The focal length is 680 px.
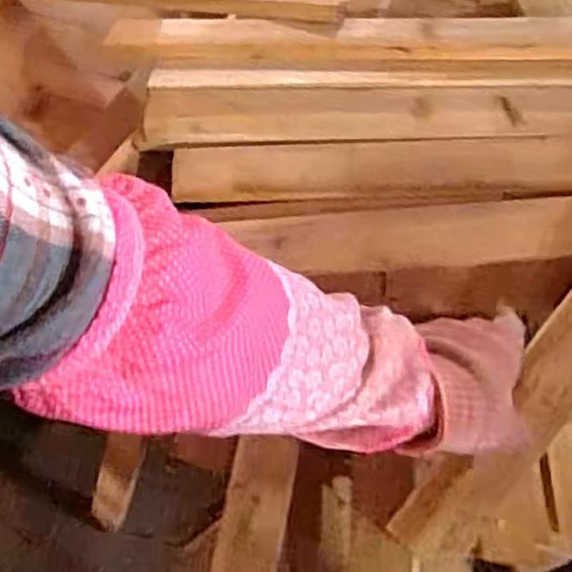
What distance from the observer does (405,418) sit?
420mm

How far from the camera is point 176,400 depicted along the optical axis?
305 millimetres

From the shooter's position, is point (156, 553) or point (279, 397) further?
point (156, 553)

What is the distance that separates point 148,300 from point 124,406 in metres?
0.05

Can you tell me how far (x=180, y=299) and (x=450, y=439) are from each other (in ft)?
0.87

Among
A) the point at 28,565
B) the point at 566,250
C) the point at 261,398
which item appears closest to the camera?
the point at 261,398

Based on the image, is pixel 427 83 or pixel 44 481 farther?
pixel 44 481

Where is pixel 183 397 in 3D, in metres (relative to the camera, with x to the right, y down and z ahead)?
(-0.045, 0.046, 0.305)

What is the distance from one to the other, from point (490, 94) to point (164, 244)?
474 millimetres

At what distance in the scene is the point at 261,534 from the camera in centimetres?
59.5

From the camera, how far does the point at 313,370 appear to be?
1.185 ft

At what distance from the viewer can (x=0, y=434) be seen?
3.767 feet

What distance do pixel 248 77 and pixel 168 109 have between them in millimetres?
90

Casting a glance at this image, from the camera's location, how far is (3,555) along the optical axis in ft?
3.69

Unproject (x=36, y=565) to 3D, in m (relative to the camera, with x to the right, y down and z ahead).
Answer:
(-0.395, 0.429, 1.130)

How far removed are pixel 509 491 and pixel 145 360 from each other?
379 millimetres

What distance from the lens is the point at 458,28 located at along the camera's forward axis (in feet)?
2.23

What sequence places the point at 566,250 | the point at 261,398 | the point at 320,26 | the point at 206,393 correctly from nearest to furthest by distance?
the point at 206,393
the point at 261,398
the point at 566,250
the point at 320,26

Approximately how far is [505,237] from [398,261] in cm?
9.2

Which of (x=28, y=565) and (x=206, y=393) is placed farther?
(x=28, y=565)

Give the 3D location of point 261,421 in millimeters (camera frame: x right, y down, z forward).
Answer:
(-13, 64, 354)

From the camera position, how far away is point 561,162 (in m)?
0.63

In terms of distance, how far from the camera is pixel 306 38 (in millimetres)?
689
